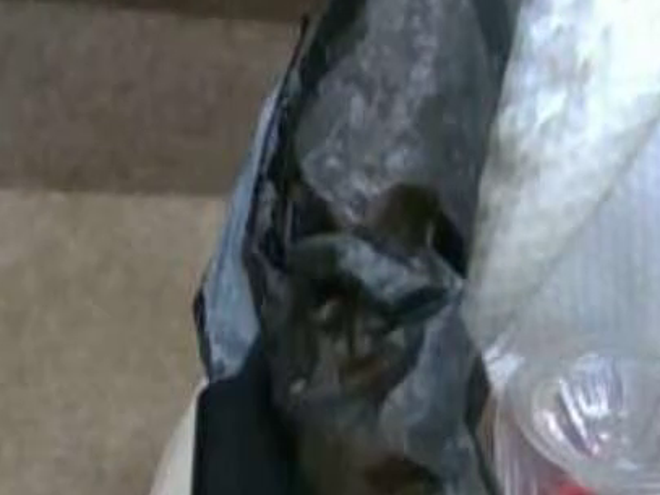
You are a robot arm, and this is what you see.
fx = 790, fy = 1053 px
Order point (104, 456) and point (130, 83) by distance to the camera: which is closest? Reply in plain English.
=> Point (104, 456) is nearer the lens.
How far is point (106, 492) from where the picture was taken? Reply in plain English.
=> It's about 0.405 m away.
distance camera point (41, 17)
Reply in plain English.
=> 0.535 m.
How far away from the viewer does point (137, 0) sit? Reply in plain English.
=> 0.565 m.
